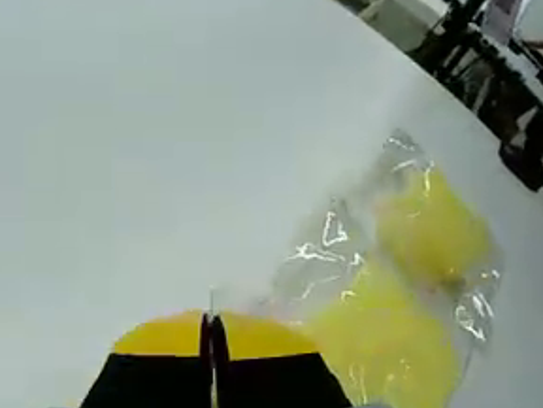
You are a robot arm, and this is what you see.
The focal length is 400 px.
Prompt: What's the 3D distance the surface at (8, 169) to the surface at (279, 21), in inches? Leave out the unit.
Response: 14.8

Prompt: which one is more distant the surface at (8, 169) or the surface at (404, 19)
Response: surface at (404, 19)

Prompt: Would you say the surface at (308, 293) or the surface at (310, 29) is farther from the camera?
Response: surface at (310, 29)

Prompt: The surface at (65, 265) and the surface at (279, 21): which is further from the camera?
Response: surface at (279, 21)

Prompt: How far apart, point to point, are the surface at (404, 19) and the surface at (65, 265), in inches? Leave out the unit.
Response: 113.8

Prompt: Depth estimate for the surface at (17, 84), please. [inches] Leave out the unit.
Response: 7.2

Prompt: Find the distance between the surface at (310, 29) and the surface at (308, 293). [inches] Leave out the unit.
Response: 15.1

